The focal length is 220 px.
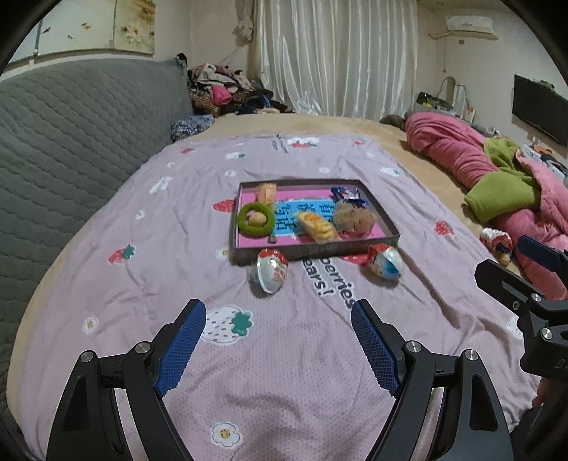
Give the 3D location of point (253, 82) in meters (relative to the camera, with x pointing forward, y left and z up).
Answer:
(2.023, 0.317, 1.861)

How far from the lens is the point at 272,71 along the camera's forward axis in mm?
1938

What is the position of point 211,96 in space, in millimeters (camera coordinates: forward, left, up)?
(1426, 564, 1185)

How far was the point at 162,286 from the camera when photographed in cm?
31.0

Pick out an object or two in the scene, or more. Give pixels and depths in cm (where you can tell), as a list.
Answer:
- tray (245,255): 35.6 cm
- blanket (148,269): 33.2 cm
- green ring (245,226)
- yellow packet (316,226): 37.1 cm

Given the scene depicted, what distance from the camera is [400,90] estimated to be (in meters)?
2.150

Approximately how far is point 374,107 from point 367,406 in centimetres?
314.4

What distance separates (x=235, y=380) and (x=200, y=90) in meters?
2.002

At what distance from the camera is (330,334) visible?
0.844 feet

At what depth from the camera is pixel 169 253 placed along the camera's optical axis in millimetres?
366

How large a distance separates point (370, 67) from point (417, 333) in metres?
3.049

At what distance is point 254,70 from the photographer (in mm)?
1958

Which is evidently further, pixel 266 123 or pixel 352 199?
pixel 266 123

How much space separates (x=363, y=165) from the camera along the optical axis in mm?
654

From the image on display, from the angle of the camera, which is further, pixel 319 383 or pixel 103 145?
pixel 103 145

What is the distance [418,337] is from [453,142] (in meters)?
0.885

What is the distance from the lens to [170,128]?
41.26 inches

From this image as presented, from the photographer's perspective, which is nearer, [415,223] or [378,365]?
[378,365]
